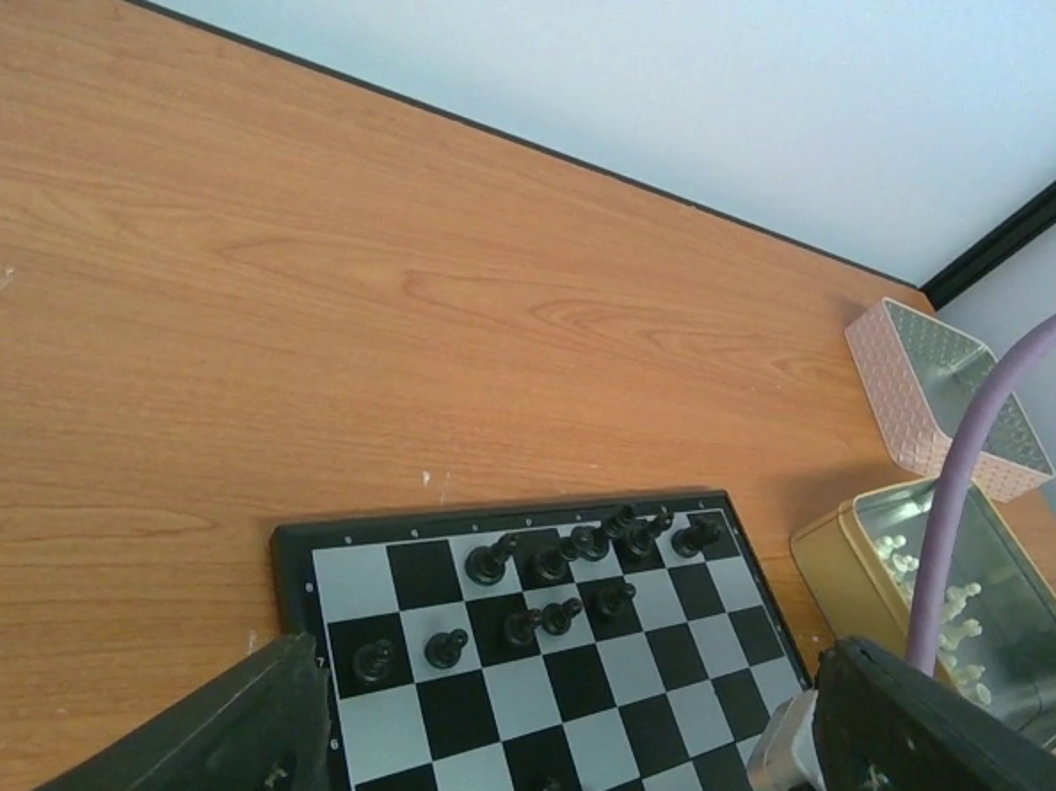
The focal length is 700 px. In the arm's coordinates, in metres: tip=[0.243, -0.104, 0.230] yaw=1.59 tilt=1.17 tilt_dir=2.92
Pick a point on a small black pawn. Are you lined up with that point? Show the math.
Small black pawn: at (445, 647)
Where the gripper would land if lowered vertically: below the picture
Error right in the picture ~ 0.046 m
Error up in the picture ~ 0.079 m
Picture right, in the arm's axes = (cos(yaw), sin(yaw)) = (cos(1.59), sin(1.59)) = (-0.019, 1.000)
Picture up, in the arm's axes = (-sin(yaw), cos(yaw)) = (-1.000, -0.019)
Move = error right * picture right + error up * picture up = 0.046 * (-0.019, 1.000) + 0.079 * (-1.000, -0.019) = (-0.080, 0.044) m
Goal = tip + move = (0.243, -0.104) + (-0.080, 0.044) = (0.163, -0.060) m
Distance to move = sqrt((-0.080)**2 + 0.044**2) = 0.091 m
Lined up (within 0.02 m)? 0.091 >= 0.02, so no
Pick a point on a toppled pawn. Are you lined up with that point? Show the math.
Toppled pawn: at (559, 617)
Where the gripper would land if lowered vertically: below the picture
Error right in the picture ~ 0.102 m
Error up in the picture ~ 0.106 m
Picture right, in the arm's axes = (cos(yaw), sin(yaw)) = (cos(1.59), sin(1.59)) = (-0.019, 1.000)
Picture up, in the arm's axes = (-sin(yaw), cos(yaw)) = (-1.000, -0.019)
Move = error right * picture right + error up * picture up = 0.102 * (-0.019, 1.000) + 0.106 * (-1.000, -0.019) = (-0.108, 0.100) m
Goal = tip + move = (0.243, -0.104) + (-0.108, 0.100) = (0.135, -0.004) m
Distance to move = sqrt((-0.108)**2 + 0.100**2) = 0.147 m
Lined up (within 0.02 m)? 0.147 >= 0.02, so no
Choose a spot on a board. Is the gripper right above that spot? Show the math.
Board: at (649, 701)
Where the gripper would land if lowered vertically: below the picture
Error right in the picture ~ 0.156 m
Error up in the picture ~ 0.076 m
Picture right, in the arm's axes = (cos(yaw), sin(yaw)) = (cos(1.59), sin(1.59)) = (-0.019, 1.000)
Picture up, in the arm's axes = (-sin(yaw), cos(yaw)) = (-1.000, -0.019)
Move = error right * picture right + error up * picture up = 0.156 * (-0.019, 1.000) + 0.076 * (-1.000, -0.019) = (-0.079, 0.155) m
Goal = tip + move = (0.243, -0.104) + (-0.079, 0.155) = (0.164, 0.051) m
Distance to move = sqrt((-0.079)**2 + 0.155**2) = 0.174 m
Lined up (within 0.02 m)? 0.174 >= 0.02, so no
